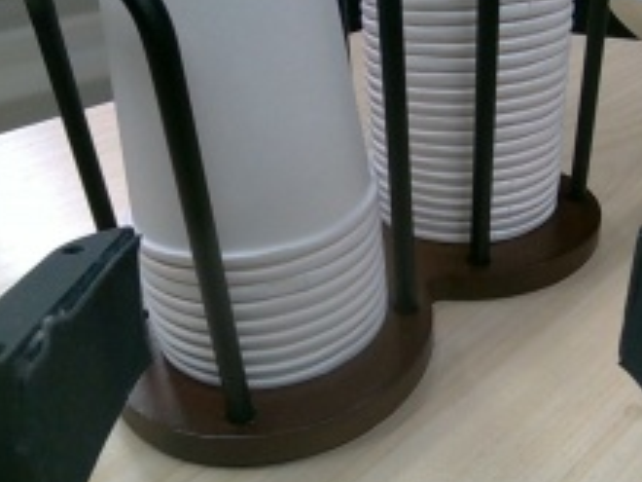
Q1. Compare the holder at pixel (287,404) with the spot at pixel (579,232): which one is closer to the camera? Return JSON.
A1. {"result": "holder at pixel (287,404)"}

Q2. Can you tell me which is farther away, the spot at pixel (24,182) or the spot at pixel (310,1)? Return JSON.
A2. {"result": "spot at pixel (24,182)"}

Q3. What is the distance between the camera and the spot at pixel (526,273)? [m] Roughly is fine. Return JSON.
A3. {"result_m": 0.22}

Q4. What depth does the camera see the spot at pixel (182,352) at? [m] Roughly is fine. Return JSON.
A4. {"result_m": 0.18}

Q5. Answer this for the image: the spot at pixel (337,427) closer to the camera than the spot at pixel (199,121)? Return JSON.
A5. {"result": false}

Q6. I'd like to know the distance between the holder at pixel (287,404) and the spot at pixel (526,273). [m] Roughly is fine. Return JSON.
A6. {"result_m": 0.10}

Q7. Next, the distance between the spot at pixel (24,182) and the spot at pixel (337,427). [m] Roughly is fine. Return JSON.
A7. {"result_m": 0.28}

